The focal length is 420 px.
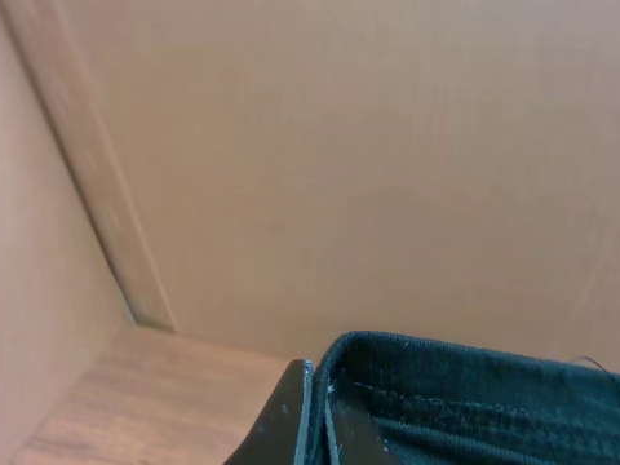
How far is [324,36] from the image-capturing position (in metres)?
0.457

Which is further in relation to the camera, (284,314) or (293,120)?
(284,314)

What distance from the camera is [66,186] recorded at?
0.673 meters

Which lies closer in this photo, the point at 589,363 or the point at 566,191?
the point at 566,191

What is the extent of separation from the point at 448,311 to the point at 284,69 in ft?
1.402

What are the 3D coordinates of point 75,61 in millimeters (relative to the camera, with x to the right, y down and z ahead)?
(-308, -225, 554)

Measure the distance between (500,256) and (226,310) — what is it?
48.0 centimetres

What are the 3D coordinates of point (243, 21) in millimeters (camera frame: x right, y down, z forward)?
(-74, -236, 469)

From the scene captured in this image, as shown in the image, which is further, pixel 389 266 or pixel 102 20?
pixel 389 266

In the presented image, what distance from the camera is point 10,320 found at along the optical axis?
0.616 m

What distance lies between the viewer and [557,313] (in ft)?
1.958

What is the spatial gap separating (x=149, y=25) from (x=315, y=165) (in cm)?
26.0

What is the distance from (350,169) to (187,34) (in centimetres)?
25.3

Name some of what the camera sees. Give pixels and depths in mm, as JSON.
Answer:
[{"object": "plain tan wall", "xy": [420, 154], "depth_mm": 509}]

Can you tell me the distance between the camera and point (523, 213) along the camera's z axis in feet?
1.709

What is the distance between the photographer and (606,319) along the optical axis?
58.3 cm

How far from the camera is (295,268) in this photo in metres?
0.672

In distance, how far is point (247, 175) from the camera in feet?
1.943
